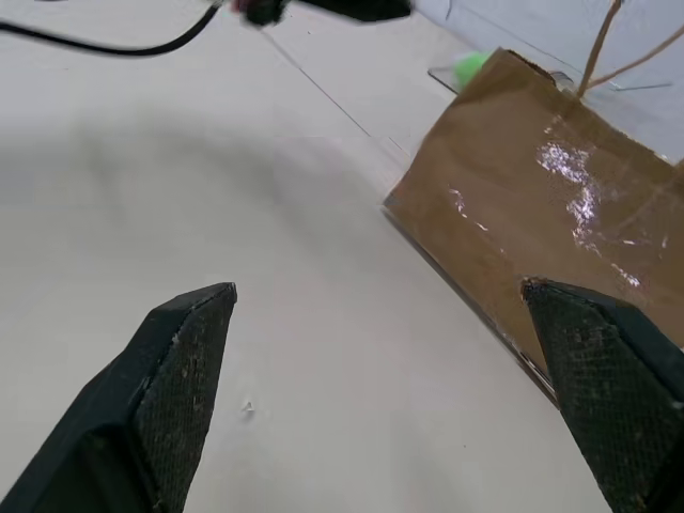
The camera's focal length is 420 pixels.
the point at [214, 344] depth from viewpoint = 9 centimeters.
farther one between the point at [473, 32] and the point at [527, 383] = The point at [473, 32].
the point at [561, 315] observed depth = 9 centimeters.
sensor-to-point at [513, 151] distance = 27 centimeters.
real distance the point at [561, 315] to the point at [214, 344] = 7 centimeters.
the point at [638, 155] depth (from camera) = 23 centimeters.
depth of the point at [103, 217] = 25 centimeters.
